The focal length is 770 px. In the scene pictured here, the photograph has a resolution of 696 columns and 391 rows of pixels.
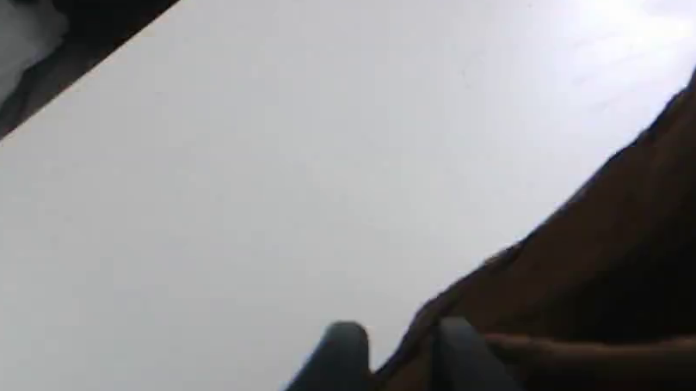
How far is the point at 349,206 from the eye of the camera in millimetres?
427

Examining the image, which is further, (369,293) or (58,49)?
(58,49)

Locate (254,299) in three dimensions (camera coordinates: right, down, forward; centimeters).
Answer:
(-4.8, 5.4, 40.5)

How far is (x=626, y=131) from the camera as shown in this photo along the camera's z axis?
45.0 cm

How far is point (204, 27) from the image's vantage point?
471 mm

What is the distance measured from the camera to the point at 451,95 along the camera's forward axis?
1.496ft

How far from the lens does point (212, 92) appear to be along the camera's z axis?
1.486ft

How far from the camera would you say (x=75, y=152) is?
1.429 ft

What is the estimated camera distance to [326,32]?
472mm

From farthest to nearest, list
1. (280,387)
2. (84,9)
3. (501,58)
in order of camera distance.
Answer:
(84,9)
(501,58)
(280,387)

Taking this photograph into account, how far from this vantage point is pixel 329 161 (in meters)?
0.437

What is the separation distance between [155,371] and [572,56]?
0.300 m

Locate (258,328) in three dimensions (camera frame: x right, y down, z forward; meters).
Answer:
(-0.045, 0.068, 0.399)

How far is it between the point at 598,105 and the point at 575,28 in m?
0.055

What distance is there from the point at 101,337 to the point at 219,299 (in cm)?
5.9

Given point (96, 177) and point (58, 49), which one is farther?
point (58, 49)

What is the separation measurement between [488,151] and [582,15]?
11.8 cm

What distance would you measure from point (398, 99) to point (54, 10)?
1.005m

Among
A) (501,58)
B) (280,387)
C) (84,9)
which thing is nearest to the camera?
(280,387)

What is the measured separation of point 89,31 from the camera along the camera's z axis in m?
1.283

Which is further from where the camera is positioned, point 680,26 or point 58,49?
point 58,49

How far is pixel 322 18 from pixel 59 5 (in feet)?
3.084

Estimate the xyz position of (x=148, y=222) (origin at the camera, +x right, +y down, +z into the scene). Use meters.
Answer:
(-0.106, 0.015, 0.420)
